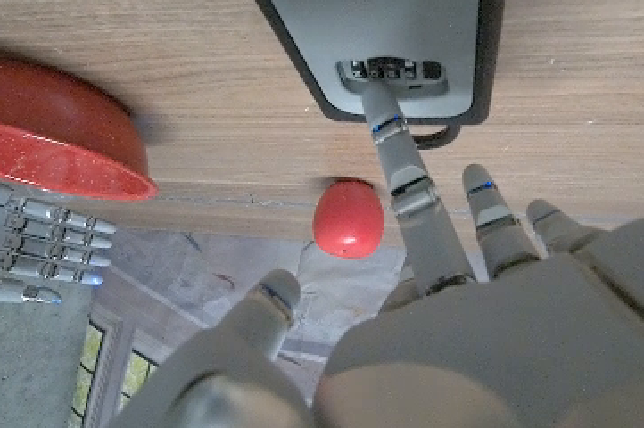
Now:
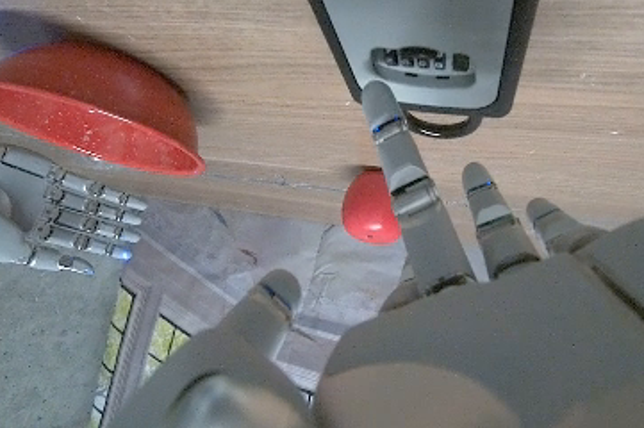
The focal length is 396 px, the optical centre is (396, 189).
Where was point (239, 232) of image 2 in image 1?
[214, 256]
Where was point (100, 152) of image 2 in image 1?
[40, 180]
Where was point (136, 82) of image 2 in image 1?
[67, 100]
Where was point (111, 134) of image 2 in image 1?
[51, 160]
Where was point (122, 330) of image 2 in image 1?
[92, 370]
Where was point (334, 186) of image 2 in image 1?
[305, 201]
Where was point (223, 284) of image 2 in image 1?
[200, 312]
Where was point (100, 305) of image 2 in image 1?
[68, 345]
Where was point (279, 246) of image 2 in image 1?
[256, 268]
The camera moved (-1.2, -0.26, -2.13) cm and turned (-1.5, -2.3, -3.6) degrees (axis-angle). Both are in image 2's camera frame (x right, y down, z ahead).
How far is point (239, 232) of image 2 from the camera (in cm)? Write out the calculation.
In image 1: (214, 256)
Lens distortion: small
Corrected for the turn = (214, 256) rotated by (1.5, 2.3, 3.6) degrees = (230, 234)
Shift in x = 230 - 239 = -9 px, too small to triangulate
Depth ≈ 86.6 cm
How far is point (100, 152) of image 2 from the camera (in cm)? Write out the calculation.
In image 1: (40, 180)
Lens distortion: small
Corrected for the turn = (40, 180) rotated by (1.5, 2.3, 3.6) degrees = (69, 149)
Shift in x = 69 - 100 = -31 px
Pixels from centre = 69 - 396 = -327 px
Depth = (focal length · move right - pixels from centre · move ahead) / shift = (396 · (-1.2) - (-327) · (-2.13)) / (-31) = (-475.2 - 696.51) / (-31) = -1171.71 / (-31) = 37.8 cm
